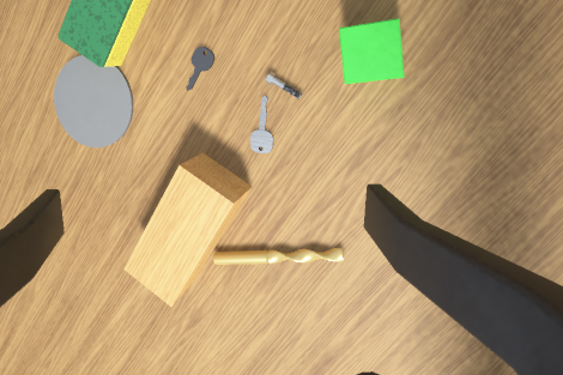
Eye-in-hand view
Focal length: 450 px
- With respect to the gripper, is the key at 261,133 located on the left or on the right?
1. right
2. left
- 1. right
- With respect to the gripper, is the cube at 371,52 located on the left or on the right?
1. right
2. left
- 1. right
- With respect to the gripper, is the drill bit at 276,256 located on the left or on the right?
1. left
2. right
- 2. right
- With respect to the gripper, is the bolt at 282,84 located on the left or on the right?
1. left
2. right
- 2. right
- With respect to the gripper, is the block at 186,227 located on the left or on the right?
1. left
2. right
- 1. left
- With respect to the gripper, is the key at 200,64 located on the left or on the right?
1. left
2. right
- 1. left
